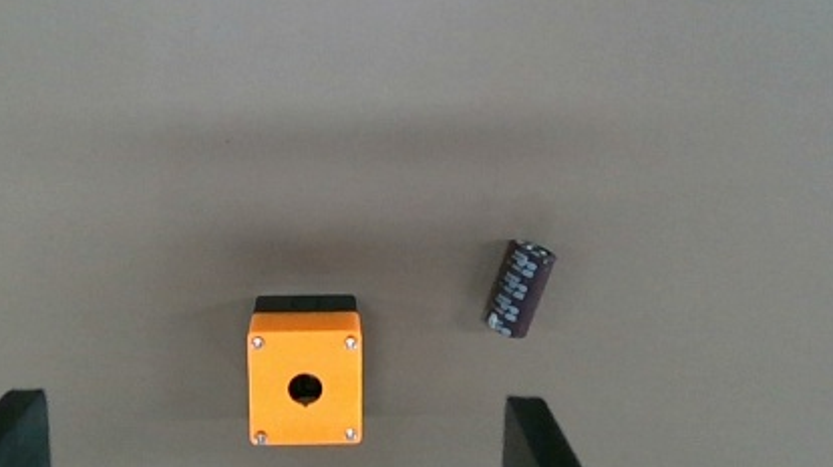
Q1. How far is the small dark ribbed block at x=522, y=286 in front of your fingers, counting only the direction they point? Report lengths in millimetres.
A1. 347

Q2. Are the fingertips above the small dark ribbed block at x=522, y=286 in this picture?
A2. no

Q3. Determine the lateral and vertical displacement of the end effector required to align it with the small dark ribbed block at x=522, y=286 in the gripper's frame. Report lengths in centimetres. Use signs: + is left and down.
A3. (-13.9, 8.4)

